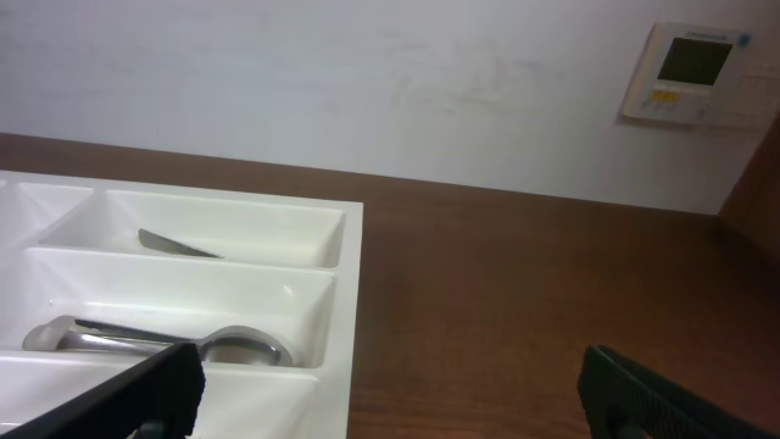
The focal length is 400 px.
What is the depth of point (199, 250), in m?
0.398
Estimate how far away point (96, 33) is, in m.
0.535
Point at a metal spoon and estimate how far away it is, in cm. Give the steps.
Position in the image: (241, 345)
Endpoints: (30, 331), (285, 347)
Size in the image = sqrt((285 - 30)^2 + (347 - 331)^2) = 256 px
Real size ≈ 18.8 cm
Depth = focal length * real size / size in the image = 400 * 18.8 / 256 = 29.4 cm
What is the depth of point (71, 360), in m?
0.221
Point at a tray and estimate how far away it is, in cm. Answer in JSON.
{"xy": [79, 270], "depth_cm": 31.2}
